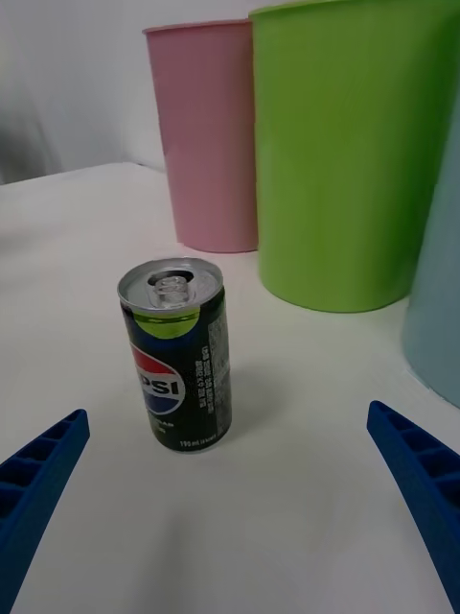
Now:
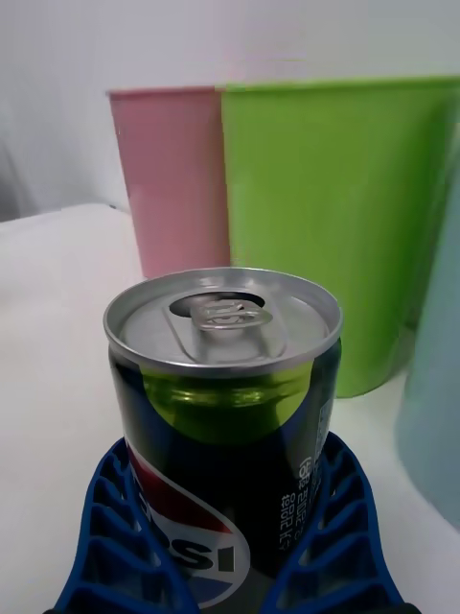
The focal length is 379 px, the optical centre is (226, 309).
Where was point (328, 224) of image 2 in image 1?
[348, 134]
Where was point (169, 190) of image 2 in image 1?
[200, 124]
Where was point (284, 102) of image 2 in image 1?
[310, 14]
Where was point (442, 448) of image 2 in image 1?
[445, 331]
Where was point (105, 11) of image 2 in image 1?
out of view
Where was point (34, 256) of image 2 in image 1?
[70, 205]
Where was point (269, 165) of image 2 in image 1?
[296, 80]
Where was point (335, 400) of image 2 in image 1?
[351, 314]
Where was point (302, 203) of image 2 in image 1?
[324, 115]
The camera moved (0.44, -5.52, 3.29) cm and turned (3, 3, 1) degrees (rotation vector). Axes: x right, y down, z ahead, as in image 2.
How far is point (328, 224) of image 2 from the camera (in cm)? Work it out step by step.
In image 1: (348, 134)
Lens distortion: small
Corrected for the turn = (348, 134) rotated by (-3, -3, -1) degrees = (321, 158)
Disparity in y = 158 - 224 = -66 px
Pixels from centre = 158 - 309 = -151 px
Depth = (focal length * move down - pixels from centre * move ahead) / disparity = (379 * (-5.52) - (-151) * 3.29) / (-66) = (-2092.08 - (-496.79)) / (-66) = -1595.29 / (-66) = 24.2 cm
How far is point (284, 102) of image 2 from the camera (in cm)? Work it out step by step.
In image 1: (310, 14)
Lens distortion: too large to triangulate
Depth by eye ≈ 20.9 cm
